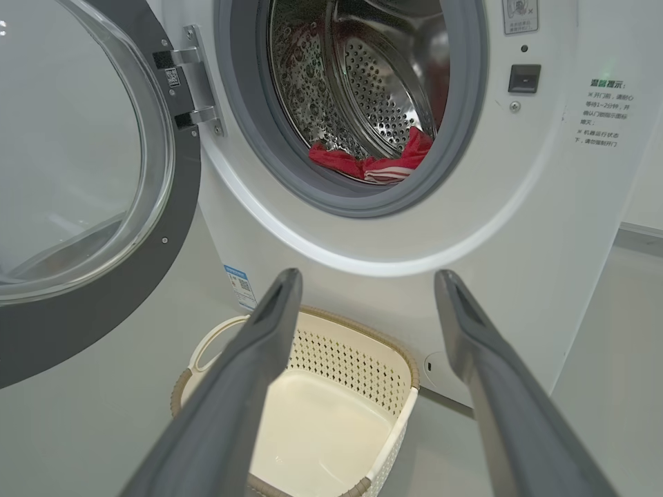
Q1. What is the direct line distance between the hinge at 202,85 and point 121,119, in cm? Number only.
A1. 10.4

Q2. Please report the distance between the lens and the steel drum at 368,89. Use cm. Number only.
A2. 67.6

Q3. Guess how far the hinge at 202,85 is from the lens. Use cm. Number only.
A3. 43.2

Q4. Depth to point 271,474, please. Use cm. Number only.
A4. 44.8

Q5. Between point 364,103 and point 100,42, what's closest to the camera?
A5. point 100,42

